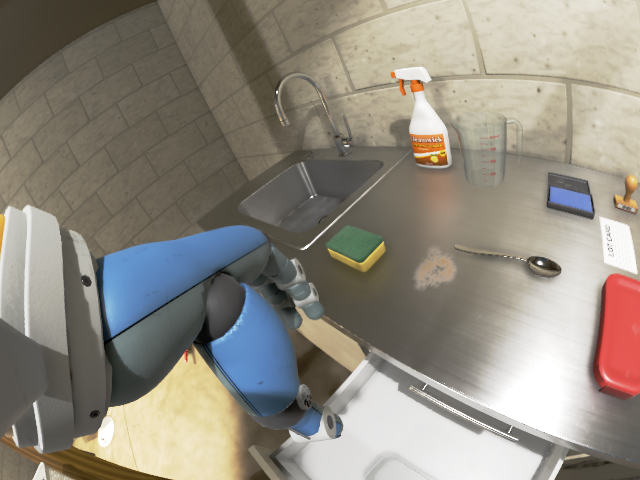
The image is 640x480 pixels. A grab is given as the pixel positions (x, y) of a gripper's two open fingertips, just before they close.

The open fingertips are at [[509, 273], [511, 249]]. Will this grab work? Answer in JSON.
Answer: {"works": true}

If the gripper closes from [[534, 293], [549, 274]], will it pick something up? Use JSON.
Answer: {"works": false, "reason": "slips"}

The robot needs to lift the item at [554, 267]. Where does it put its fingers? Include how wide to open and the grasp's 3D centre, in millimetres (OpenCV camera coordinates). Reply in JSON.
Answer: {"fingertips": [[518, 275], [519, 253]], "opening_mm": 46, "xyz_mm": [302, 36, 290]}

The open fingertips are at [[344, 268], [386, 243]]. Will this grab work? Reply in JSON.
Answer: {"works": true}

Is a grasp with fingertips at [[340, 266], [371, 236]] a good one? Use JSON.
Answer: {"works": true}

